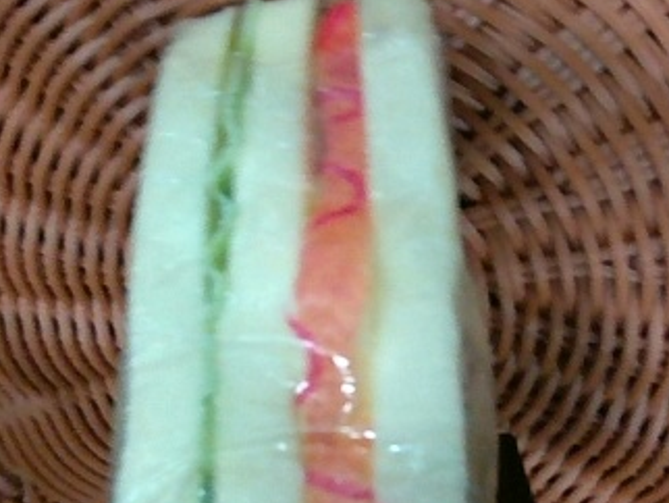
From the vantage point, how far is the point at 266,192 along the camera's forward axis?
0.378 ft

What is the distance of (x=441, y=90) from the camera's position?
12.5 centimetres

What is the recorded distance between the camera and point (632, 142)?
0.500 feet

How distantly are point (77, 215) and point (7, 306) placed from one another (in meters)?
0.034

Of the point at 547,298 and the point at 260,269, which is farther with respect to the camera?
the point at 547,298

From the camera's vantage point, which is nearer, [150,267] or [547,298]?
[150,267]

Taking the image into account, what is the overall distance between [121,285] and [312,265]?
9.0 centimetres

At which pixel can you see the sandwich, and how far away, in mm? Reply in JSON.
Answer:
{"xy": [296, 389], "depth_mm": 107}

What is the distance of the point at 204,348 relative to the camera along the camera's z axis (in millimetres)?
112

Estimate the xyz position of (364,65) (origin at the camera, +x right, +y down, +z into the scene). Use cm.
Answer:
(0.5, -2.9, 12.5)

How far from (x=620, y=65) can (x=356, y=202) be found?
2.63 inches

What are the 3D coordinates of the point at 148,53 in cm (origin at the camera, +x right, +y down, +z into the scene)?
(-3.8, -4.1, 16.6)

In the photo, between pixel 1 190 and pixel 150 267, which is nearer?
pixel 150 267

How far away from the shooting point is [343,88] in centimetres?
12.3

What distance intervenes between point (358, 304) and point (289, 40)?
46 mm

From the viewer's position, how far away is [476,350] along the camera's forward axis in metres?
0.119

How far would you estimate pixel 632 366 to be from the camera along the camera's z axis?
17.0 cm

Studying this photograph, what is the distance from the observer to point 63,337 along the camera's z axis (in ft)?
0.650
